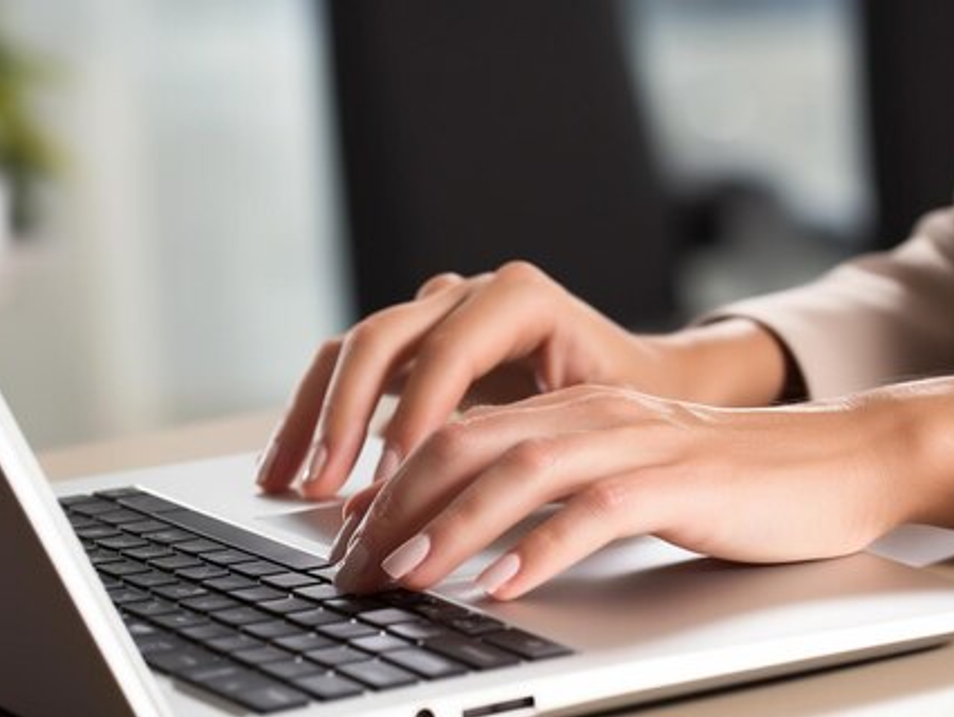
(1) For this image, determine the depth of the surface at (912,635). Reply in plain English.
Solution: I'd say 1.31 m.
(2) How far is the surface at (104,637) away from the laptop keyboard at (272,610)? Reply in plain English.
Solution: Approximately 0.16 m.
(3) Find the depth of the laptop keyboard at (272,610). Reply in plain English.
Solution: I'd estimate 1.32 m.
